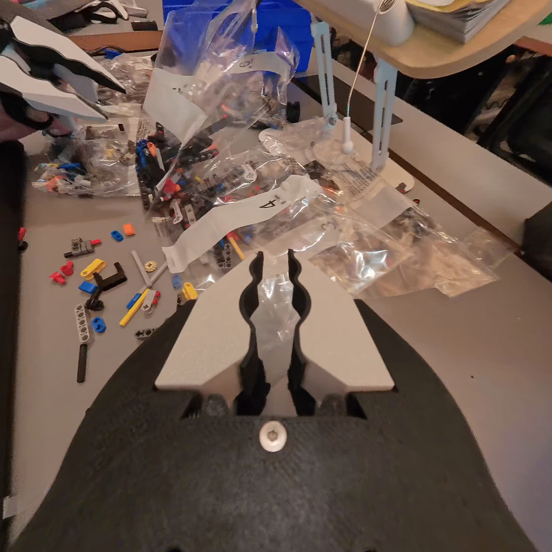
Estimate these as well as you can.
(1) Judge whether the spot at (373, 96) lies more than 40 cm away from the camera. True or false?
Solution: true
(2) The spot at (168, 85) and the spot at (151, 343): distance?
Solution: approximately 25.7 cm
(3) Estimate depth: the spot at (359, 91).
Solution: approximately 50.8 cm
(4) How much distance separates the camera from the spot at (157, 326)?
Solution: approximately 21.3 cm
